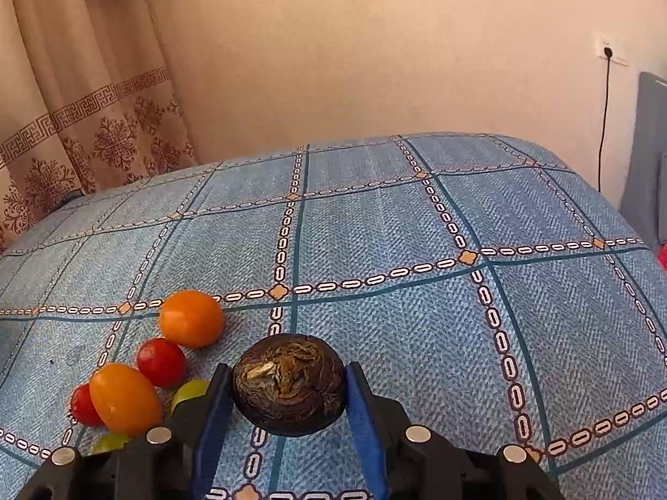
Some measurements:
Viewed from the camera, which direction does the green tomato at (110, 438) move if it trades places with the dark wrinkled fruit at (290, 380): left or right?
Answer: right
Would it be false to say the green tomato at (110, 438) is to the right of the dark wrinkled fruit at (290, 380) from the camera's view?
Answer: yes
